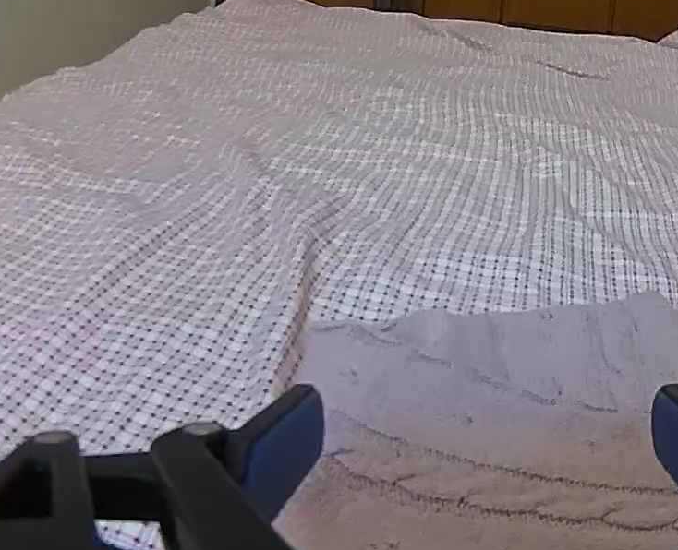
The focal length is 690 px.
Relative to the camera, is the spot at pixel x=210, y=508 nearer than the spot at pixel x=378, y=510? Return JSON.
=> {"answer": true}
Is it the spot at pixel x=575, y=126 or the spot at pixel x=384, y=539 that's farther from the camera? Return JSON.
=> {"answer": "spot at pixel x=575, y=126"}
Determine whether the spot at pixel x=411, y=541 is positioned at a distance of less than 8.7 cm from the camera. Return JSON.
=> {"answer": false}
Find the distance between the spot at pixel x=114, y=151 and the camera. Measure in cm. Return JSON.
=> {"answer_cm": 55.6}
